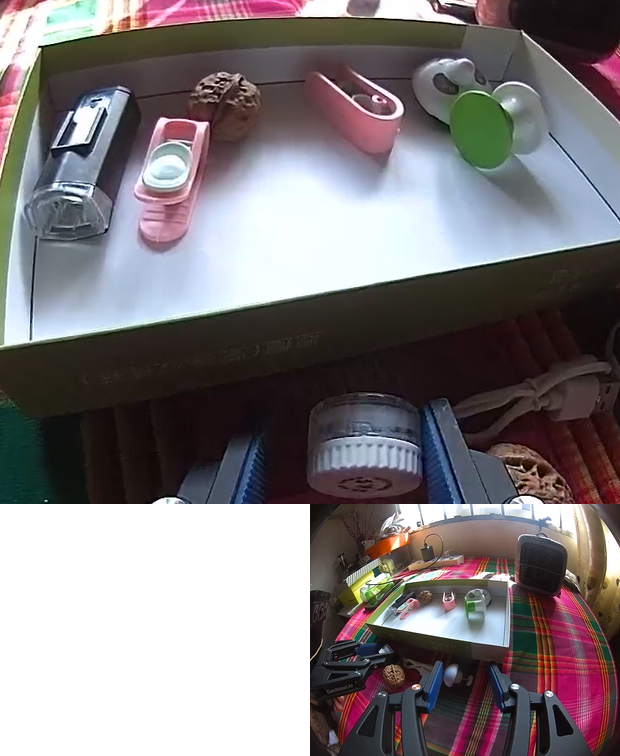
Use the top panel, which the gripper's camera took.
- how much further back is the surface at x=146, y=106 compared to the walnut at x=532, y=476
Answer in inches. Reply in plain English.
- The distance from the camera to the surface at x=146, y=106 exceeds that to the walnut at x=532, y=476 by 4.2 inches.
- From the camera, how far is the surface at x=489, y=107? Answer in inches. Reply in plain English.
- Measured from the camera, the surface at x=489, y=107 is 7.3 inches away.
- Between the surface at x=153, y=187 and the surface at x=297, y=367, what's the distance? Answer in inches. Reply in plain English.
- The real-world distance between the surface at x=153, y=187 and the surface at x=297, y=367 is approximately 2.6 inches.
